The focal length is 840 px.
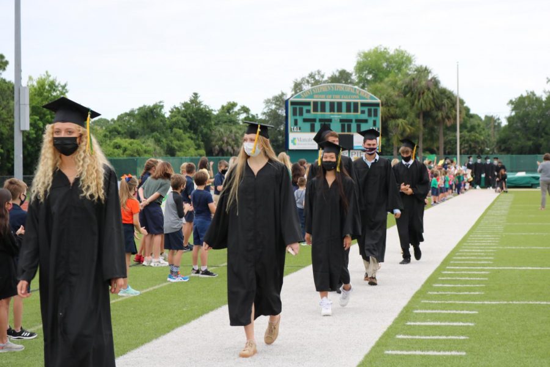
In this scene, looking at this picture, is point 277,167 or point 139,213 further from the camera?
point 139,213

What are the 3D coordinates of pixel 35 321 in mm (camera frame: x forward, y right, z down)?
(9062, -2582, 1483)

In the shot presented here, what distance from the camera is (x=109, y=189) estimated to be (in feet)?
18.7

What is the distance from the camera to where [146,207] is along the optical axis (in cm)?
1374

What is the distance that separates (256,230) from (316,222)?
7.14 feet

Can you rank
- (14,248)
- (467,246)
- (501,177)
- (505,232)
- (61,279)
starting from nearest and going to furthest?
1. (61,279)
2. (14,248)
3. (467,246)
4. (505,232)
5. (501,177)

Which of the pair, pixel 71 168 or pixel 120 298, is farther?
pixel 120 298

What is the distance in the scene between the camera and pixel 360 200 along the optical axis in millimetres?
11484

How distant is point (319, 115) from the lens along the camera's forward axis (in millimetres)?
34812

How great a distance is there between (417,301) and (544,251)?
21.6 feet

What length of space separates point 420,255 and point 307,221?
5111 millimetres

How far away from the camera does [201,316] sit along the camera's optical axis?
29.7ft

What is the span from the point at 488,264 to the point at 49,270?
9.51 metres

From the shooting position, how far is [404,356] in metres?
6.95

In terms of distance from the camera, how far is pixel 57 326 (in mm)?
5484

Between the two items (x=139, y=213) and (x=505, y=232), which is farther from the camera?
(x=505, y=232)

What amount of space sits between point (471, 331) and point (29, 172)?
137ft

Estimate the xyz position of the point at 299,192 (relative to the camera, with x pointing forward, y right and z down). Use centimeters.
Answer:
(1631, 48, 17)

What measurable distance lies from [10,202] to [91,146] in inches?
72.6

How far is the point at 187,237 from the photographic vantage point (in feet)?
48.0

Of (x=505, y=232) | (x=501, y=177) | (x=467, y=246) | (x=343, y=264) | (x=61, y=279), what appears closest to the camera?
(x=61, y=279)

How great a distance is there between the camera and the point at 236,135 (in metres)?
79.4

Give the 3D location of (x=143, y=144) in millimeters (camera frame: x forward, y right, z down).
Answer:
(65188, -10195, -3051)
